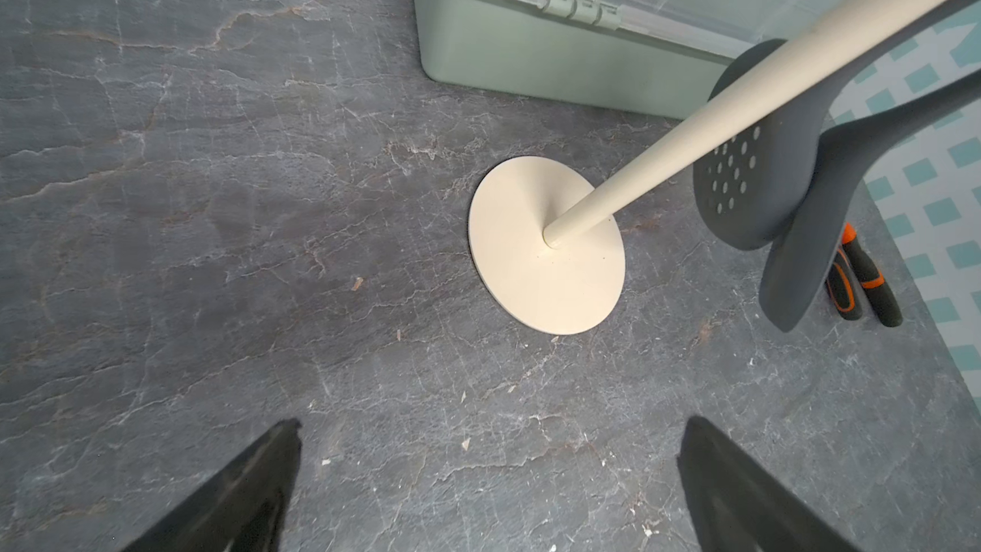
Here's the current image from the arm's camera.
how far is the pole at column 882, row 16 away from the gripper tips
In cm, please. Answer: 17.2 centimetres
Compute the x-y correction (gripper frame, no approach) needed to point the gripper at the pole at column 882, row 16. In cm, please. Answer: 12.6 centimetres to the right; 9.0 centimetres up
